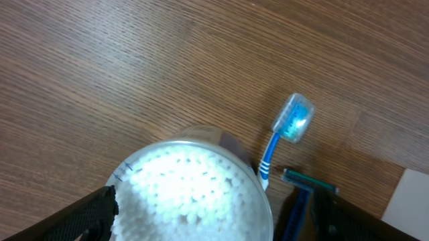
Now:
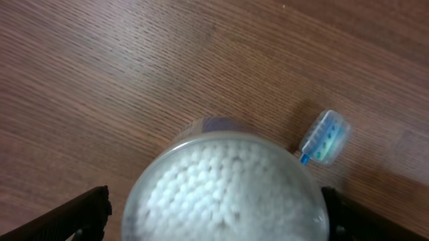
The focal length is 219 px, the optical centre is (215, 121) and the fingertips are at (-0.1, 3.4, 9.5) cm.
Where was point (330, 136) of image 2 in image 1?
[296, 115]
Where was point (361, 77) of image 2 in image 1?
[322, 65]
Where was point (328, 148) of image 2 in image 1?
[296, 128]
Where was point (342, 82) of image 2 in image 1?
[306, 69]
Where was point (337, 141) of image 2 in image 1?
[303, 121]
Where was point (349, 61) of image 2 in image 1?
[311, 51]
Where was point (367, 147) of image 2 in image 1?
[330, 127]
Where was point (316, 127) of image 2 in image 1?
[285, 108]
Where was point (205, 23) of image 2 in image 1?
[185, 19]
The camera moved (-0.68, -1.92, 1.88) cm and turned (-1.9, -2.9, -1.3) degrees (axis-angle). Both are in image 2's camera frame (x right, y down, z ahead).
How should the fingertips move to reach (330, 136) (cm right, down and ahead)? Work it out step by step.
Match in image 1: (296, 115)
Lens distortion: small
Corrected for the turn = (296, 115) rotated by (1.9, 2.9, 1.3) degrees = (309, 110)
Disparity in y = 110 - 136 = -26 px
Pixels from centre = 110 - 121 = -11 px
Depth = (focal length * move down - pixels from centre * move ahead) / disparity = (219 * (-1.92) - (-11) * 1.88) / (-26) = (-420.48 - (-20.68)) / (-26) = -399.8 / (-26) = 15.4 cm
Right of the camera = (x - centre x) * depth / focal length = (330 - 215) * 15.4 / 219 = 8.1 cm
Down from the camera = (y - centre y) * depth / focal length = (136 - 121) * 15.4 / 219 = 1.1 cm
Offset = (right, down, depth) - fingertips = (8.1, 1.1, 15.4) - (-0.1, 3.4, 9.5) = (8.2, -2.3, 5.9) cm
Would the fingertips close on that exact spot? no
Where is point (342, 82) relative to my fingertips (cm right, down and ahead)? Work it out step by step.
Match in image 1: (306, 69)
Lens distortion: small
Corrected for the turn = (306, 69) rotated by (1.9, 2.9, 1.3) degrees = (321, 62)
Disparity in x = 321 - 342 = -21 px
Pixels from centre = 321 - 215 = 106 px
Depth = (focal length * move right - pixels from centre * move ahead) / disparity = (219 * (-0.68) - 106 * 1.88) / (-21) = (-148.92 - 199.28) / (-21) = -348.2 / (-21) = 16.6 cm
Right of the camera ≈ 9.8 cm
Down from the camera ≈ -3.0 cm
Offset = (right, down, depth) - fingertips = (9.8, -3.0, 16.6) - (-0.1, 3.4, 9.5) = (9.9, -6.4, 7.1) cm
Would the fingertips close on that exact spot? no
